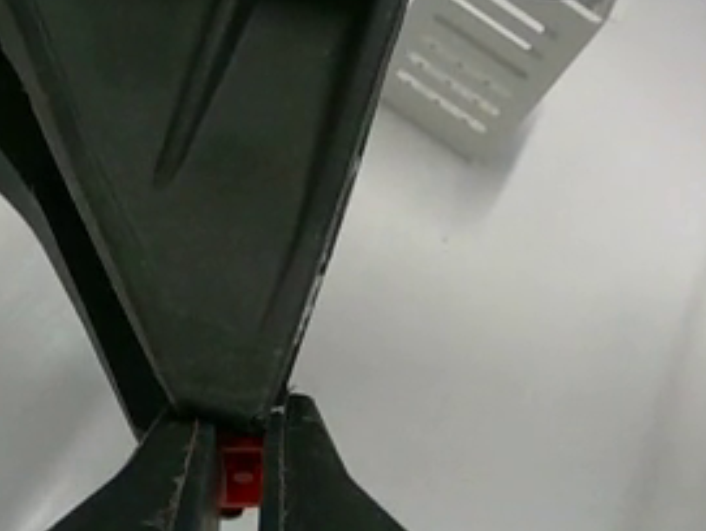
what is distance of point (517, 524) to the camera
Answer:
415 millimetres
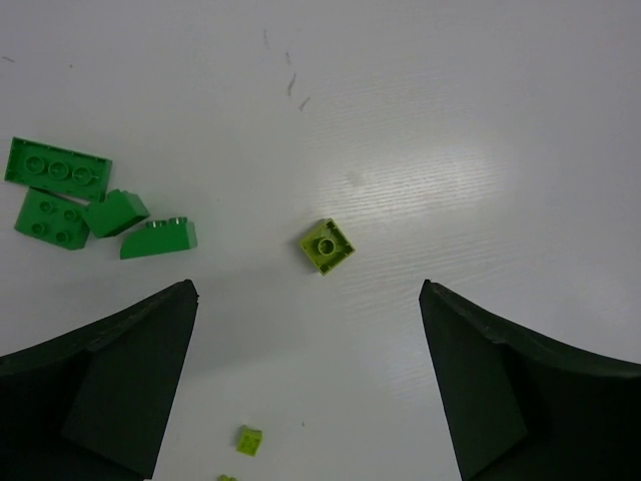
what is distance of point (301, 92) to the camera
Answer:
308 millimetres
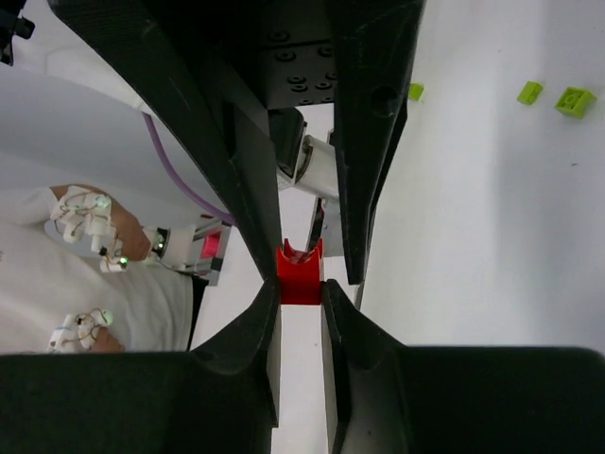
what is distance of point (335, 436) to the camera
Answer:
83 millimetres
